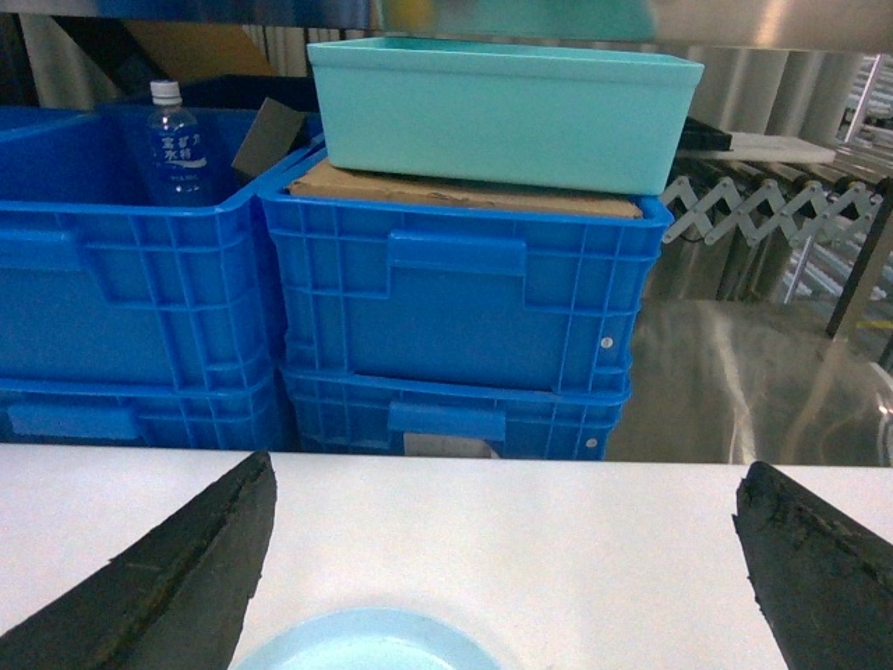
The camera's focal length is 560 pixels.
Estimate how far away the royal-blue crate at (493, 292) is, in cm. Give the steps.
Actual size ~ 28.4 cm
Edge pixels: (284, 288), (640, 295)
Size in the image = sqrt((640 - 284)**2 + (295 - 288)**2) = 356 px
Distance from the camera = focal length * actual size / size in the image = 560 * 28.4 / 356 = 44.7 cm
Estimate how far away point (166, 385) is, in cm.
45.6
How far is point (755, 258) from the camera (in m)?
2.011
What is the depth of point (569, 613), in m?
0.363
